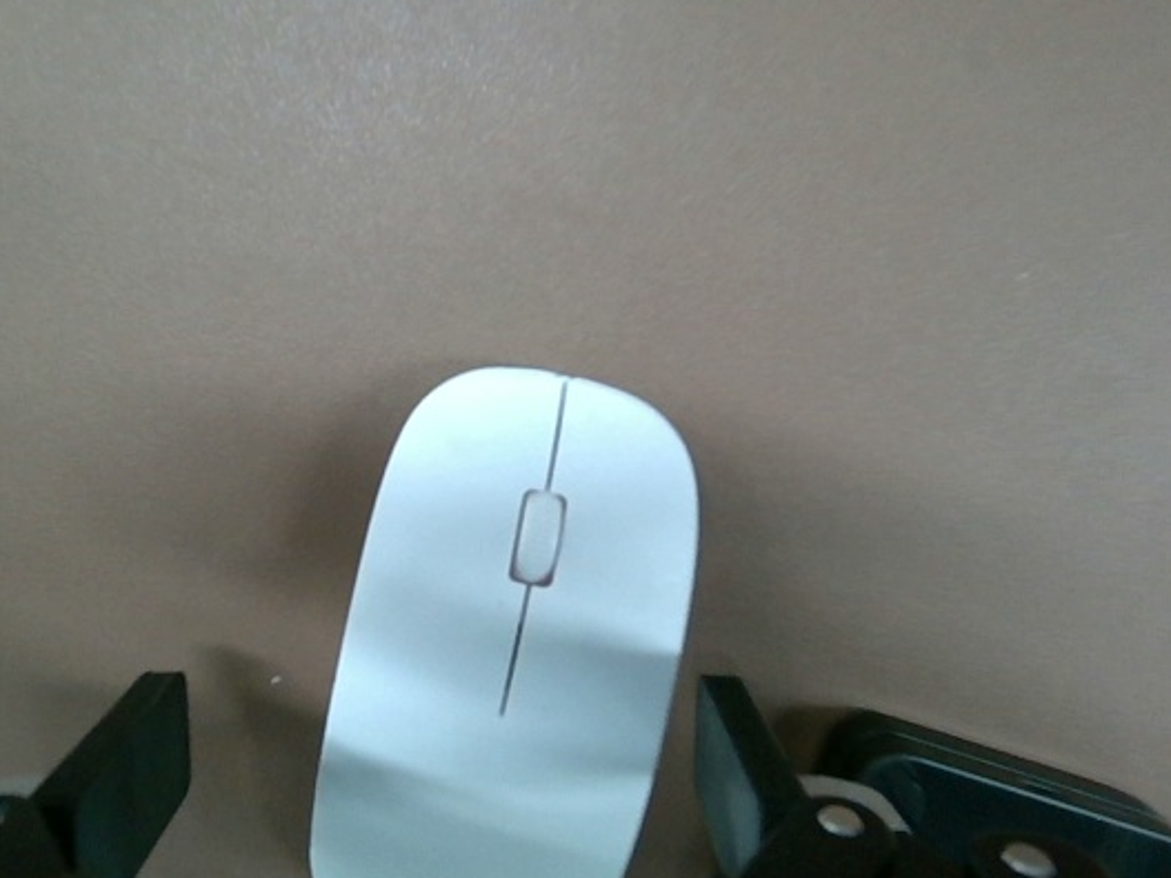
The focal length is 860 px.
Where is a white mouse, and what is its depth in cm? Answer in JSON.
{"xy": [507, 661], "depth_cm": 14.7}
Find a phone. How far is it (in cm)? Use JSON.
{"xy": [958, 792], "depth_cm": 15.7}
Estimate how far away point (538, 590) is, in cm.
14.7
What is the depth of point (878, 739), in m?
0.161
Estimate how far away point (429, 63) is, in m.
0.157
